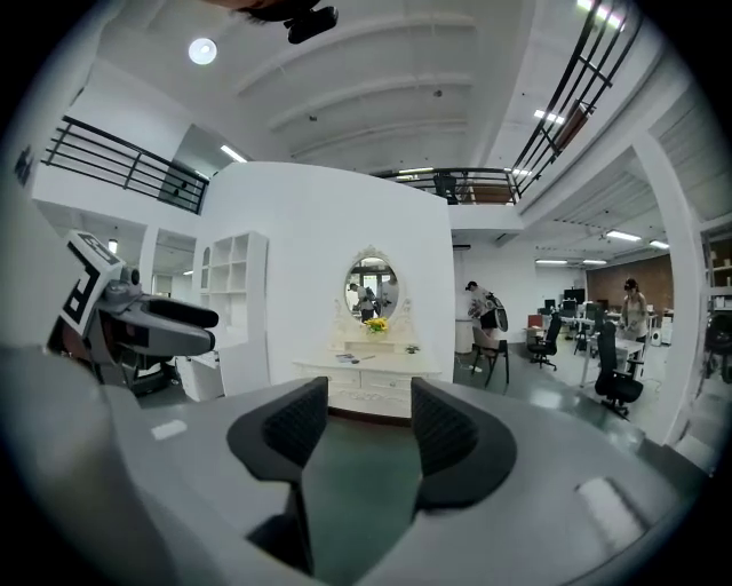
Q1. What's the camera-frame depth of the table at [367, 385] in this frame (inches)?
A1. The camera is separated from the table at [367, 385] by 39.6 inches.

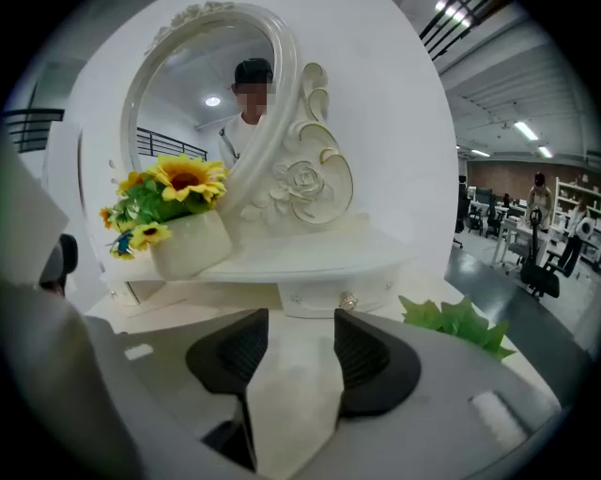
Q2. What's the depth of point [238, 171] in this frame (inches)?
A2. The camera is separated from point [238, 171] by 8.5 inches.

